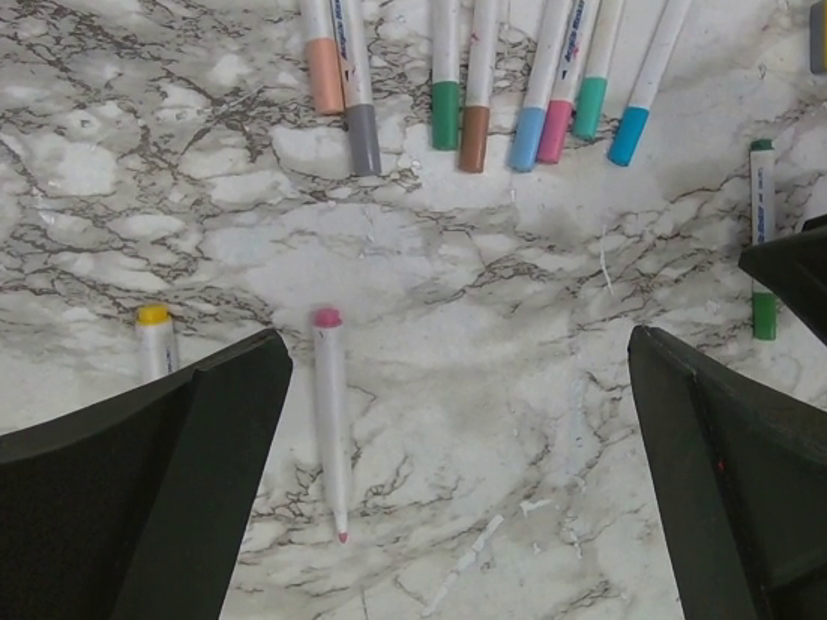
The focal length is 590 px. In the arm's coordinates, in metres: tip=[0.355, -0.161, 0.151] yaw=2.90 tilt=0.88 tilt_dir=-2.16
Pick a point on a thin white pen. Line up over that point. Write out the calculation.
Thin white pen: at (327, 326)
Where the gripper would land: (358, 291)
Gap right in the image: about -0.015 m
Gap up in the image: about -0.015 m
Image right, in the arm's axes = (cos(yaw), sin(yaw)) = (cos(2.90), sin(2.90)) = (-0.971, 0.239)
Image up, in the arm's axes = (-sin(yaw), cos(yaw)) = (-0.239, -0.971)
Move = gap right * image right + gap up * image up = -0.015 * (-0.971, 0.239) + (-0.015) * (-0.239, -0.971) = (0.018, 0.011) m
Goal = tip + move = (0.355, -0.161) + (0.018, 0.011) = (0.373, -0.150) m
Length of the move = sqrt(0.018^2 + 0.011^2) = 0.021 m
Already lined up (within 0.02 m)? 0.021 >= 0.02, so no
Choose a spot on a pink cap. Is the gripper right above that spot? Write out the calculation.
Pink cap: at (559, 110)
Where the gripper would land: (358, 291)
Gap right in the image: about 0.099 m
Gap up in the image: about 0.087 m
Image right, in the arm's axes = (cos(yaw), sin(yaw)) = (cos(2.90), sin(2.90)) = (-0.971, 0.239)
Image up, in the arm's axes = (-sin(yaw), cos(yaw)) = (-0.239, -0.971)
Move = gap right * image right + gap up * image up = 0.099 * (-0.971, 0.239) + 0.087 * (-0.239, -0.971) = (-0.117, -0.061) m
Goal = tip + move = (0.355, -0.161) + (-0.117, -0.061) = (0.238, -0.222) m
Length of the move = sqrt((-0.117)^2 + (-0.061)^2) = 0.132 m
Lined up (within 0.02 m)? 0.132 >= 0.02, so no
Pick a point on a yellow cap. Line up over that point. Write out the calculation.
Yellow cap: at (152, 313)
Where the gripper would land: (358, 291)
Gap right in the image: about -0.084 m
Gap up in the image: about -0.004 m
Image right, in the arm's axes = (cos(yaw), sin(yaw)) = (cos(2.90), sin(2.90)) = (-0.971, 0.239)
Image up, in the arm's axes = (-sin(yaw), cos(yaw)) = (-0.239, -0.971)
Move = gap right * image right + gap up * image up = -0.084 * (-0.971, 0.239) + (-0.004) * (-0.239, -0.971) = (0.083, -0.016) m
Goal = tip + move = (0.355, -0.161) + (0.083, -0.016) = (0.438, -0.177) m
Length of the move = sqrt(0.083^2 + (-0.016)^2) = 0.085 m
Already lined up (within 0.02 m)? 0.085 >= 0.02, so no
